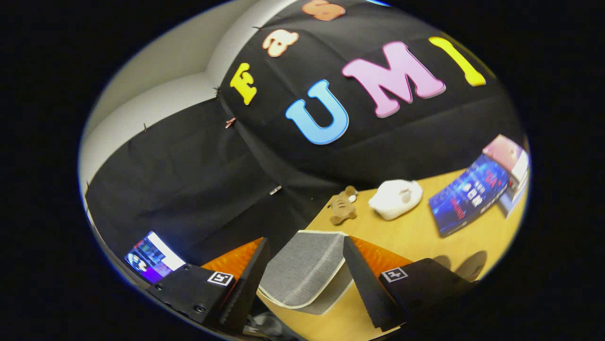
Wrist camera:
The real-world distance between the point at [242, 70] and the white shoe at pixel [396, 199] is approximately 127.3 cm.
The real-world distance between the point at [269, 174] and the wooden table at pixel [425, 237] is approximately 110.3 cm.
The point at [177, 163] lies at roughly 83.2 cm from the camera.
